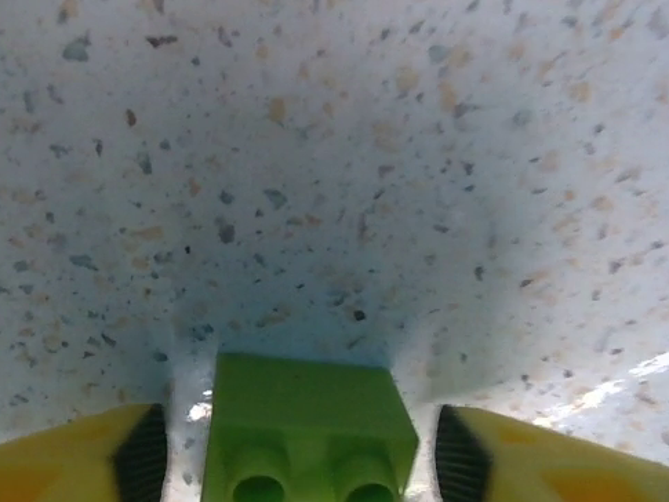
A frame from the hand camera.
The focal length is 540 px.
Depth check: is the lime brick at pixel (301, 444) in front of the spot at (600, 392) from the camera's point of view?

Yes.

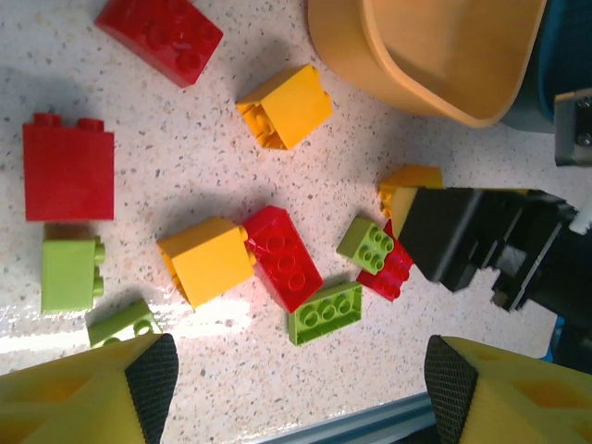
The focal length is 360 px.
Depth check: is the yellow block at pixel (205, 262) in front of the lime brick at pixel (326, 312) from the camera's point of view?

Yes.

